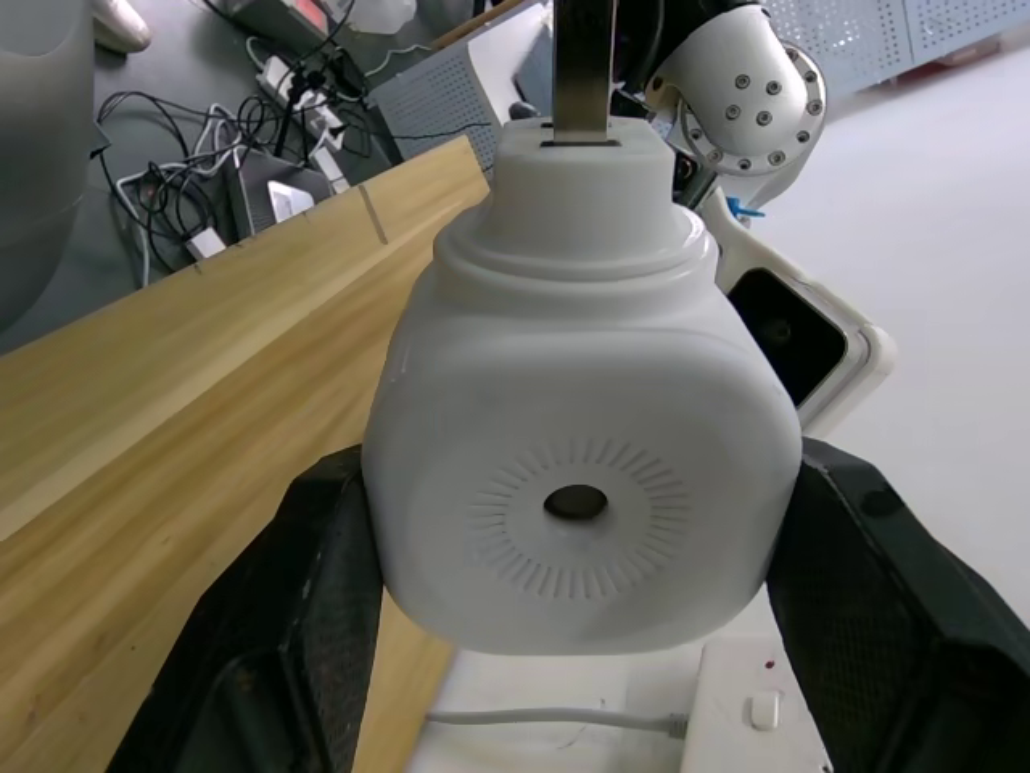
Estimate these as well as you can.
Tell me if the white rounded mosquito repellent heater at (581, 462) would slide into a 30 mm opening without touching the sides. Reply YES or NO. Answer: NO
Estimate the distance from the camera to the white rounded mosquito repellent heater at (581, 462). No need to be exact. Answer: Around 80 mm
